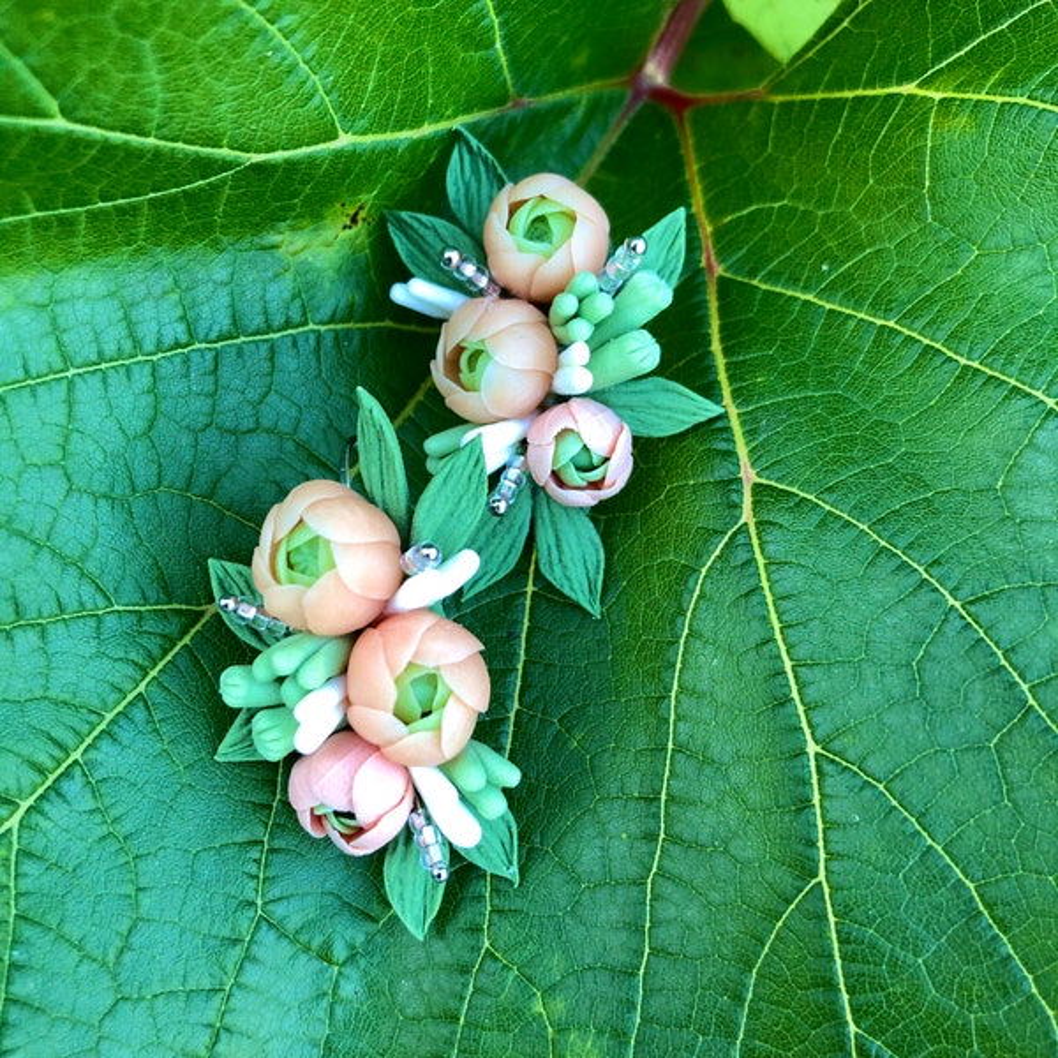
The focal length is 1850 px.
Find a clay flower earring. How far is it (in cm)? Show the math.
Location: (374, 670)
Opposite edges: (358, 395), (422, 935)
Apparent size = √((422 − 358)² + (935 − 395)²) = 544 px
Physical size ≈ 4.9 cm
Distance = focal length × physical size / apparent size = 1850 × 4.9 / 544 = 16.7 cm
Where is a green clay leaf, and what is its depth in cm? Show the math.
Location: (381, 462)
Opposite edges: (360, 387), (406, 542)
Apparent size = √((406 − 360)² + (542 − 387)²) = 162 px
Physical size ≈ 1.5 cm
Distance = focal length × physical size / apparent size = 1850 × 1.5 / 162 = 17.1 cm
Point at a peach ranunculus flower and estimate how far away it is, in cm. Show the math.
Location: (417, 686)
Opposite edges: (417, 610), (417, 764)
Apparent size = 764 − 610 = 154 px
Physical size ≈ 1.4 cm
Distance = focal length × physical size / apparent size = 1850 × 1.4 / 154 = 16.8 cm
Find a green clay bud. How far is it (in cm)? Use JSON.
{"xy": [633, 307], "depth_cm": 17.8}
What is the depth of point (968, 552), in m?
0.184
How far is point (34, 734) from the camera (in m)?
0.181
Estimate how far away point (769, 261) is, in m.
0.197
